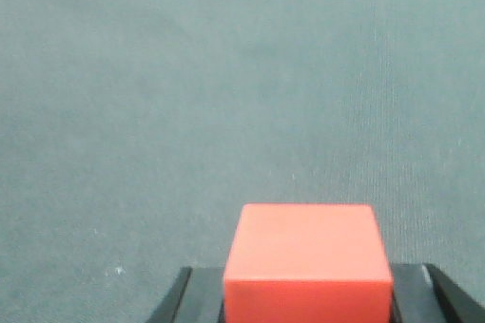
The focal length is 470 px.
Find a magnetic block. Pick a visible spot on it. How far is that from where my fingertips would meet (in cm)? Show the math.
Where the fingertips would meet: pixel (301, 286), depth ≈ 12.0 cm
Magnetic block: pixel (308, 277), depth ≈ 9.2 cm
Ahead = object depth − fingertip depth = 9.2 − 12.0 = -2.8 cm
Right of the fingertips ≈ 0.1 cm
Down from the fingertips ≈ -0.9 cm
Straight-line distance = √(ahead² + right² + down²) = √((-2.8)² + 0.1² + (-0.9)²) = 2.9 cm
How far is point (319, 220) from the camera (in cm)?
11.1
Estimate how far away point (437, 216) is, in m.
0.33
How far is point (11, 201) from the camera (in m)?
0.36
